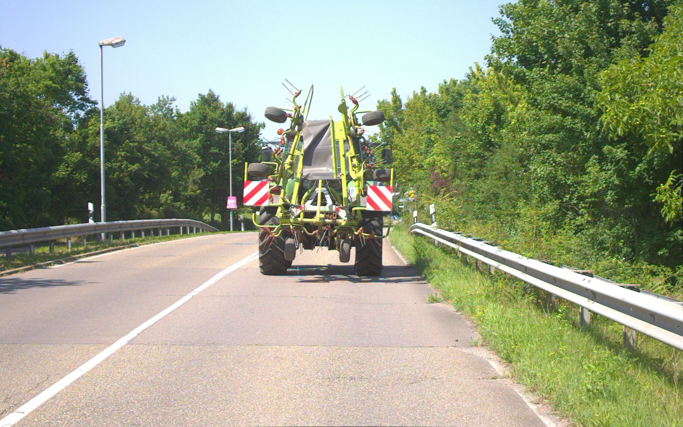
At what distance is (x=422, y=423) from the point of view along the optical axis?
826cm

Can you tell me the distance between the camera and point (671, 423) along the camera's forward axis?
7668 millimetres

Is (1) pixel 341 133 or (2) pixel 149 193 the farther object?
(2) pixel 149 193

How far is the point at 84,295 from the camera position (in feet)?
59.4

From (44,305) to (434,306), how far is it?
5361 millimetres

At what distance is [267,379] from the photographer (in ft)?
33.2

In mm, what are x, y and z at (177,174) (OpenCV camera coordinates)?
(-10227, -2193, 77079)

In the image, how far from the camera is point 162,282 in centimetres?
2073

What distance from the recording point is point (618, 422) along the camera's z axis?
751cm

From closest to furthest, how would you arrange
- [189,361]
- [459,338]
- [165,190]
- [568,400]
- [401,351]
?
[568,400] < [189,361] < [401,351] < [459,338] < [165,190]

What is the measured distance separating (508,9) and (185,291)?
26.7 ft

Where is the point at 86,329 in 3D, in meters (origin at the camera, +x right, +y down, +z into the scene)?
(-2.81, 1.33, 13.55)

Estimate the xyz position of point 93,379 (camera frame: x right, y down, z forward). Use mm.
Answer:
(-2023, 1390, 10031)

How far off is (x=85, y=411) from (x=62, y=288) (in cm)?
1116

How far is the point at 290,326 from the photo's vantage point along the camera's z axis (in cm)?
1414

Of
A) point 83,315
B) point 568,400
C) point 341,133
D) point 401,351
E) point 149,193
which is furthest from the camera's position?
point 149,193

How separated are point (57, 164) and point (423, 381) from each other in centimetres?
3990

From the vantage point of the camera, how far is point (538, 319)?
13.8 meters

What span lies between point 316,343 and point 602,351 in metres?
3.13

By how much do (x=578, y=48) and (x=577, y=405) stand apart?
35.7 ft

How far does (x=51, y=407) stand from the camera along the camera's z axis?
8739mm

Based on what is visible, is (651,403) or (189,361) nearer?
(651,403)

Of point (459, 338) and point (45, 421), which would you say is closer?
point (45, 421)
